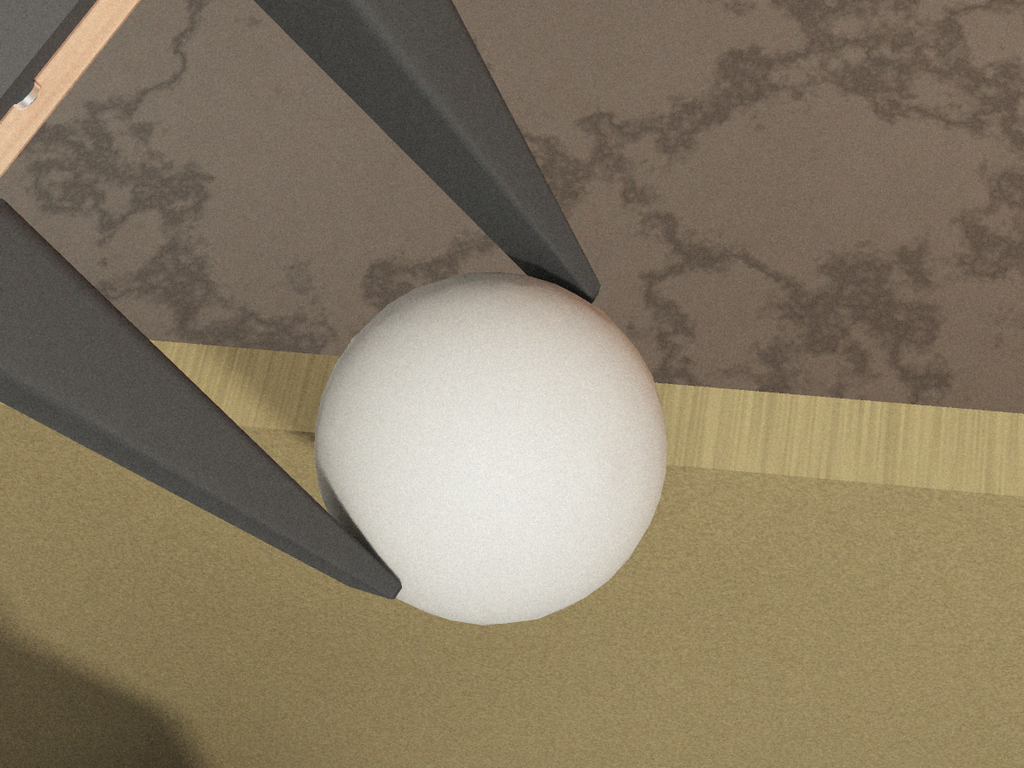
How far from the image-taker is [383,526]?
398 millimetres

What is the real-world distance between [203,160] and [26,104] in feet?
4.837

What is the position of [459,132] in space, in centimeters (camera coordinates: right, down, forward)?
(-0.9, -4.5, 39.5)

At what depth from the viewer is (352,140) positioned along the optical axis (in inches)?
70.75

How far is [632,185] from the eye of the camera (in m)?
1.743

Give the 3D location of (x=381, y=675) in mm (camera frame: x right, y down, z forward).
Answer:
(-34, 75, 576)

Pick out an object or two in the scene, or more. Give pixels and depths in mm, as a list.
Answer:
- ball (492, 446): 388 mm

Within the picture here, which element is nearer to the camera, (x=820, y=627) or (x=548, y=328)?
(x=548, y=328)

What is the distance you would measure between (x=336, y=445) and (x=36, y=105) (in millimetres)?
89

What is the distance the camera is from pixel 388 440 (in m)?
0.393

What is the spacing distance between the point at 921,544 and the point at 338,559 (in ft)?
0.471

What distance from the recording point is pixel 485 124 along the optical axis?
39.8cm

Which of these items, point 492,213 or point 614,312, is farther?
point 614,312

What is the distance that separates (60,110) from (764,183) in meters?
0.588

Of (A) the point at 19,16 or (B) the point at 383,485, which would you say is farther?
(B) the point at 383,485

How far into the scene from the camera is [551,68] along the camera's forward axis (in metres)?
1.819

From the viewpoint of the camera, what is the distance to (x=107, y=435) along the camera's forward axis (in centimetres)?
35.6

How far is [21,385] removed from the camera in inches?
13.55
